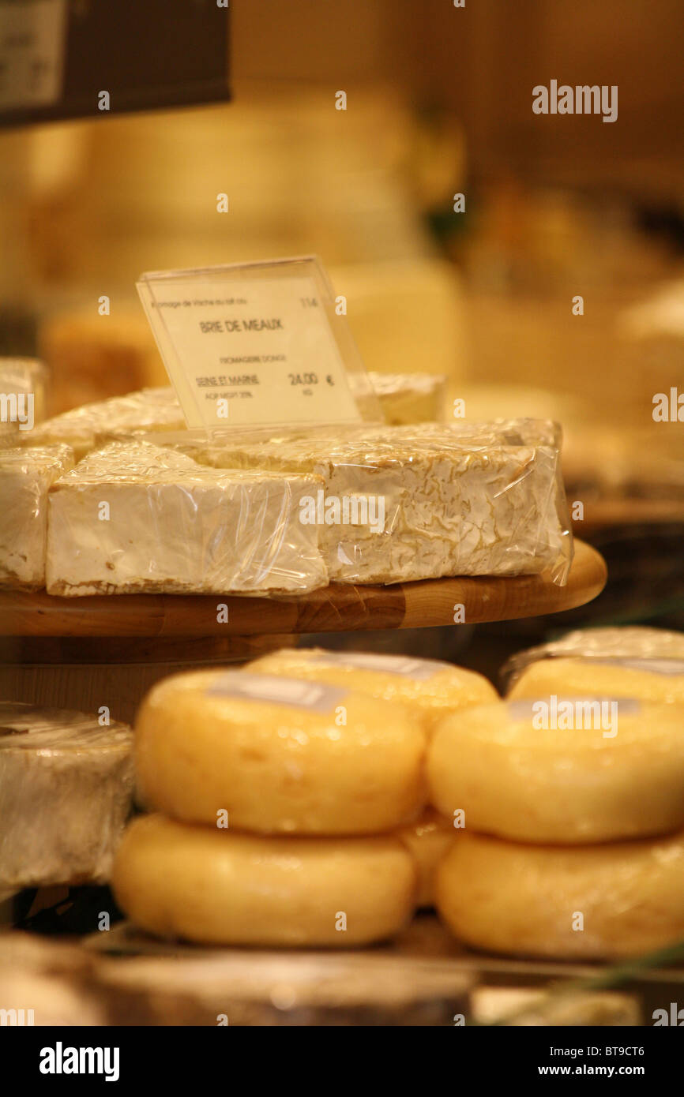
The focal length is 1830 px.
wondering how long the small wrapped cheese round at 261,885 is
Reply in plain English.
I'd guess 4.1 inches.
